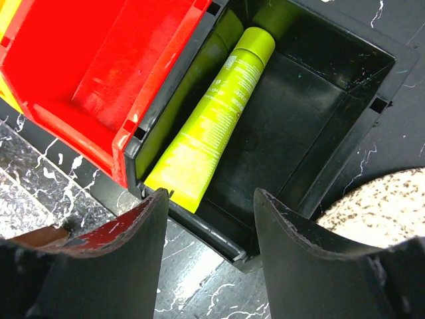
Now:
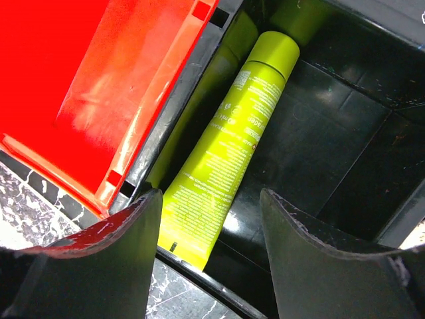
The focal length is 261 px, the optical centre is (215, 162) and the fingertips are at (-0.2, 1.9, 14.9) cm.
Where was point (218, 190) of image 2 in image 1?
[209, 146]
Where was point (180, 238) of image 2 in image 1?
[176, 186]
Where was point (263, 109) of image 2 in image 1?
[245, 85]
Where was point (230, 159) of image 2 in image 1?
[219, 122]
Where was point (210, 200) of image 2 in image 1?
[202, 155]
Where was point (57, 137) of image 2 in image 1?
[74, 112]
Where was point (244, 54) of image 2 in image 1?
[231, 44]
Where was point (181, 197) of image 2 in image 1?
[179, 152]
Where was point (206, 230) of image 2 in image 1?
[198, 179]
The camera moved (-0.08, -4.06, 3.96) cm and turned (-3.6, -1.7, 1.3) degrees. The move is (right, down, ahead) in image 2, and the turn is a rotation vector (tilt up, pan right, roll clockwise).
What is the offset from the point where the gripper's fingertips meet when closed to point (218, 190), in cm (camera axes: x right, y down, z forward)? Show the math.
Match in image 1: (209, 146)
Lens distortion: small
With the camera's turn undone = (209, 146) rotated by (3.6, 1.7, -1.3) degrees = (216, 130)
Parallax in y = 130 - 190 = -60 px
Pixels from centre = 130 - 162 = -32 px
Depth = (focal length * move down - pixels from centre * move ahead) / parallax = (261 * (-4.06) - (-32) * 3.96) / (-60) = (-1059.66 - (-126.72)) / (-60) = -932.94 / (-60) = 15.5 cm
Right of the camera = (x - centre x) * depth / focal length = (218 - 215) * 15.5 / 261 = 0.2 cm
Down from the camera = (y - centre y) * depth / focal length = (190 - 162) * 15.5 / 261 = 1.7 cm
Offset = (right, down, depth) - fingertips = (0.2, 1.7, 15.5) - (-0.2, 1.9, 14.9) = (0.4, -0.2, 0.6) cm
Between the fingers? maybe
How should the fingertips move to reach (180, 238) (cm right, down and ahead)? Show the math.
Match in image 1: (176, 186)
Lens distortion: small
With the camera's turn undone = (176, 186) rotated by (3.6, 1.7, -1.3) degrees = (184, 170)
Parallax in y = 170 - 238 = -68 px
Pixels from centre = 170 - 162 = 8 px
Depth = (focal length * move down - pixels from centre * move ahead) / parallax = (261 * (-4.06) - 8 * 3.96) / (-68) = (-1059.66 - 31.68) / (-68) = -1091.34 / (-68) = 16.0 cm
Right of the camera = (x - centre x) * depth / focal length = (180 - 215) * 16.0 / 261 = -2.1 cm
Down from the camera = (y - centre y) * depth / focal length = (238 - 162) * 16.0 / 261 = 4.7 cm
Offset = (right, down, depth) - fingertips = (-2.1, 4.7, 16.0) - (-0.2, 1.9, 14.9) = (-1.9, 2.8, 1.1) cm
Between the fingers? no
